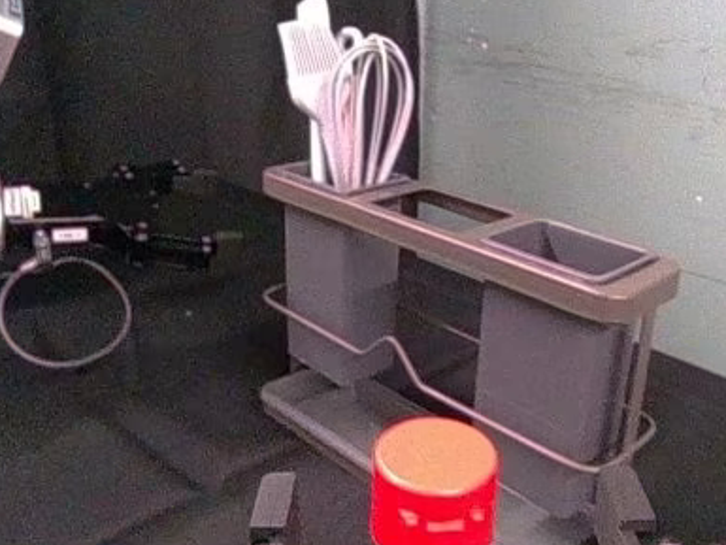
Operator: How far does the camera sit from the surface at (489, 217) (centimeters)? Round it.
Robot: 38 centimeters
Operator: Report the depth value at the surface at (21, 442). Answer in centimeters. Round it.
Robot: 46 centimeters
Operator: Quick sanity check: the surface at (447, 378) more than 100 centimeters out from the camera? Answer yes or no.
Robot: No
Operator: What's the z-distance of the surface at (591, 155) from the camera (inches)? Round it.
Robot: 36 inches
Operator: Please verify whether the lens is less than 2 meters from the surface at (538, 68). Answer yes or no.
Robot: Yes
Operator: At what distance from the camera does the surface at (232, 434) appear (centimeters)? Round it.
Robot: 47 centimeters
